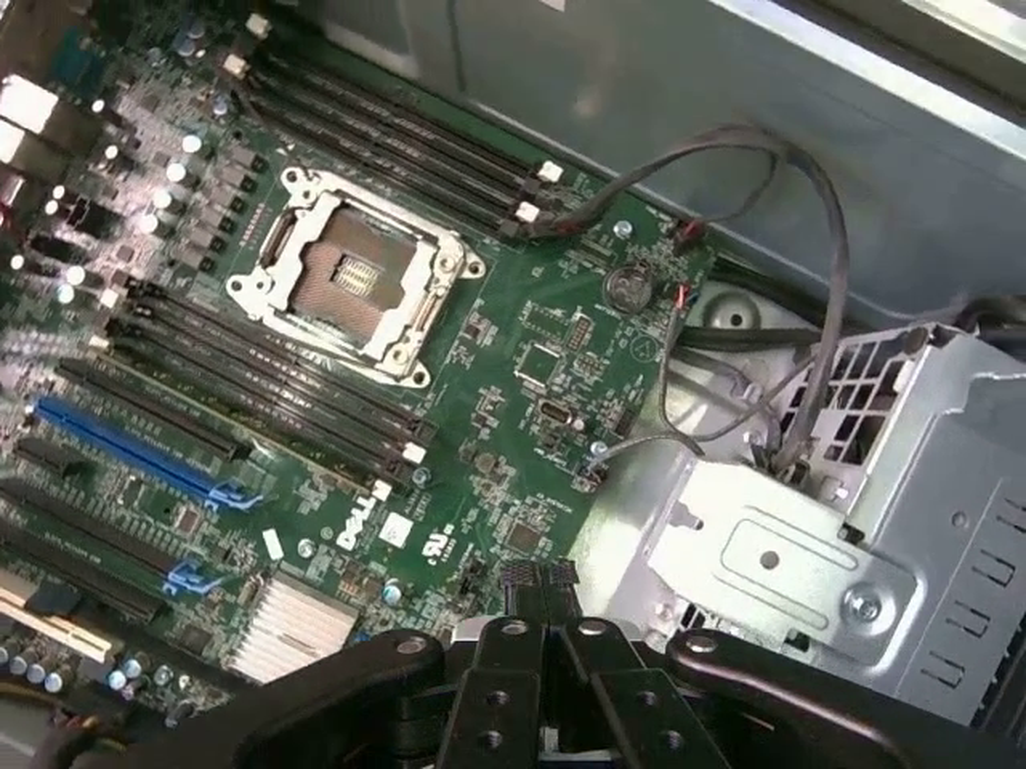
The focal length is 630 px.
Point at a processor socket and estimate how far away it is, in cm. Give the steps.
Pixel: (355, 276)
Edge pixels: (269, 234), (435, 318)
Span in the image = √((435 - 269)² + (318 - 234)²) = 186 px
True span ≈ 8.4 cm
Distance = focal length × true span / span in the image = 630 × 8.4 / 186 = 28.5 cm
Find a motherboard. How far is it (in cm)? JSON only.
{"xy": [308, 396], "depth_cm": 28.5}
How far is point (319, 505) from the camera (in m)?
0.289
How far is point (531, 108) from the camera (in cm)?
26.3
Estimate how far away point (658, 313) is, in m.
0.290
